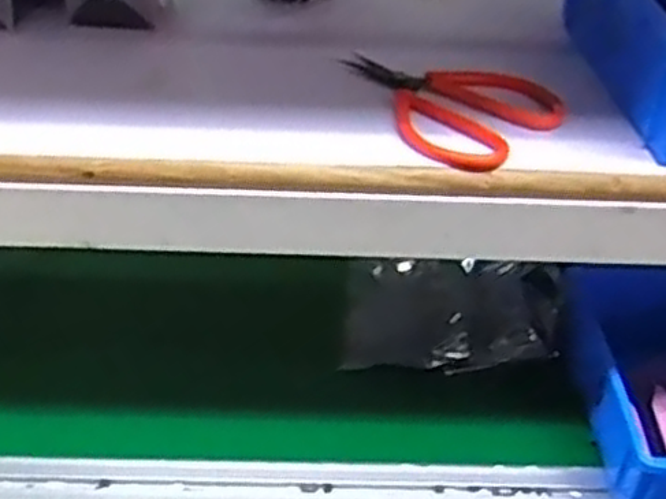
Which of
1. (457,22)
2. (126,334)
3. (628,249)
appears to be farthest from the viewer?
(126,334)

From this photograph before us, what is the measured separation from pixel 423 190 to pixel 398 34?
8.42 inches

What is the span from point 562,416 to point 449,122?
271mm

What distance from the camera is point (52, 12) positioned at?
58.0 centimetres

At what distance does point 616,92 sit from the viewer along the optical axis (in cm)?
55.0

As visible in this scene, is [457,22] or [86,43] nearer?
[86,43]

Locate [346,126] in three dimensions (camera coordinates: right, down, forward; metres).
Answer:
(0.007, -0.068, 0.535)

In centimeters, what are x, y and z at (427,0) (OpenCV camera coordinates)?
(6.5, -17.2, 67.6)

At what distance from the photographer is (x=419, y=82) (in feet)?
1.803

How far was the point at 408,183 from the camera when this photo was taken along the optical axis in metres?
0.486

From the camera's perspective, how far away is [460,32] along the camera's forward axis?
0.660 m

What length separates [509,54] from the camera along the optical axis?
2.100 ft

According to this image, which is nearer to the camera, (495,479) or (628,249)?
(628,249)

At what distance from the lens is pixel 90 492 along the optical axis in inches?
22.84

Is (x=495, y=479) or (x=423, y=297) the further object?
(x=423, y=297)

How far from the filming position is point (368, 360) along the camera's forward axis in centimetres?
69.1

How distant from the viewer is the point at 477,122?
1.688 feet

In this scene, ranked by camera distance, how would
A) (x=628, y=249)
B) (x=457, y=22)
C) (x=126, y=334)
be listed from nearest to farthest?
(x=628, y=249)
(x=457, y=22)
(x=126, y=334)

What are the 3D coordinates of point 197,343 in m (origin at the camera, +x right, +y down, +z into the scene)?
(-0.108, 0.075, 0.731)

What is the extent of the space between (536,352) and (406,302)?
0.106 metres

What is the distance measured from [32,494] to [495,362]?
1.114 feet

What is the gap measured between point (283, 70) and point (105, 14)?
4.53 inches

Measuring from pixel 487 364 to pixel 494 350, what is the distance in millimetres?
15
